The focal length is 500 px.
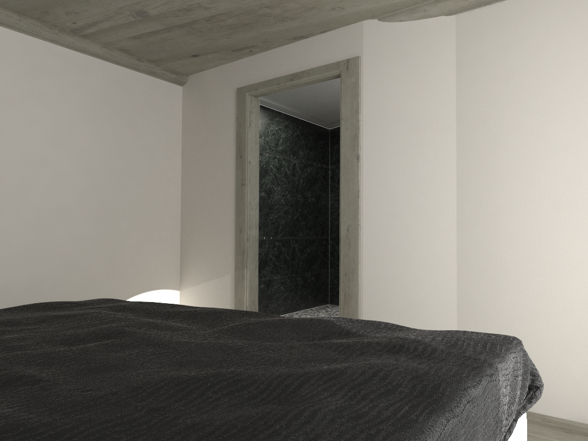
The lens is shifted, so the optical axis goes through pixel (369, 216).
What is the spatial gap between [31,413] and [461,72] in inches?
126

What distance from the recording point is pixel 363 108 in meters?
3.89

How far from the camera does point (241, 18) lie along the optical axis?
12.7 ft

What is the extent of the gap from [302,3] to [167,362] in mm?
2978

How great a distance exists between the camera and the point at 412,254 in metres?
3.68

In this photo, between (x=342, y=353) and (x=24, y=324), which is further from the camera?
(x=24, y=324)

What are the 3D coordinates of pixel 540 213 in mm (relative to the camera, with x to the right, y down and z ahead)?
(1084, -22, 3184)

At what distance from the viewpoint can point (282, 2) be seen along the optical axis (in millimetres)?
3600

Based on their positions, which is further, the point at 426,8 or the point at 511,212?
the point at 426,8

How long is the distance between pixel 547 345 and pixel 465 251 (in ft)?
2.63

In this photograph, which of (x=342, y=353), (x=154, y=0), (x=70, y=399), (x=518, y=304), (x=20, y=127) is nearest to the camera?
(x=70, y=399)

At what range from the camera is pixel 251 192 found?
4.70m

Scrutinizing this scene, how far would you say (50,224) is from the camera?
410cm

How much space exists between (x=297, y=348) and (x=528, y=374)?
0.75m

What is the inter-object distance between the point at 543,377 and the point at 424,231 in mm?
1239

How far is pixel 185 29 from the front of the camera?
4093 millimetres

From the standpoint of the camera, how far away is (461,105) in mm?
3533

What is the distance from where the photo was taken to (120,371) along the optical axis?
4.10ft

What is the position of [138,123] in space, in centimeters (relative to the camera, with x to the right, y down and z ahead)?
(-224, -91, 487)

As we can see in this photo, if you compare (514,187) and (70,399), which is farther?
(514,187)

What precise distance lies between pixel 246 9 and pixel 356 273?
7.02ft

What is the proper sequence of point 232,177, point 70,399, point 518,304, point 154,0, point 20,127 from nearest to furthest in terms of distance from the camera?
1. point 70,399
2. point 518,304
3. point 154,0
4. point 20,127
5. point 232,177

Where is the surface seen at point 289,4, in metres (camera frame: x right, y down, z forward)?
(-0.58, -1.54, 3.64)
